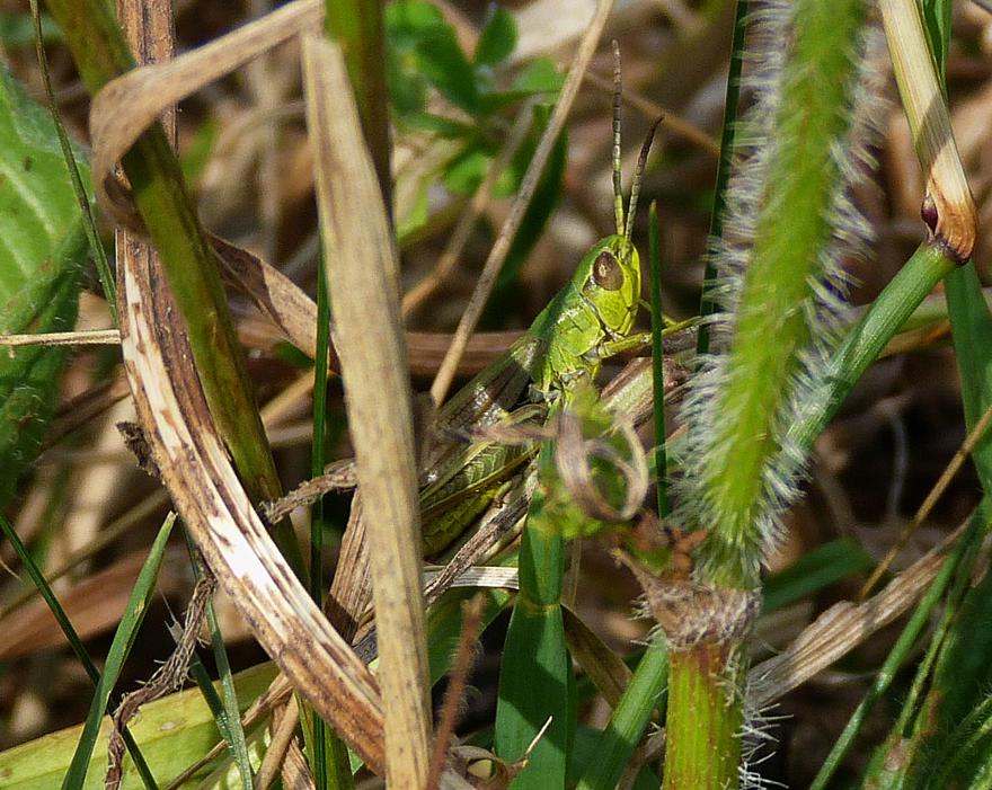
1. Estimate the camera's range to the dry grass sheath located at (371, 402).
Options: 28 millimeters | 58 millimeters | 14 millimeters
58 millimeters
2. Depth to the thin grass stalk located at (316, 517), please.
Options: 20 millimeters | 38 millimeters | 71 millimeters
71 millimeters
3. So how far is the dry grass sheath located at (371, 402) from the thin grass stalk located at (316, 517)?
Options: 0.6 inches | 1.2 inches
0.6 inches
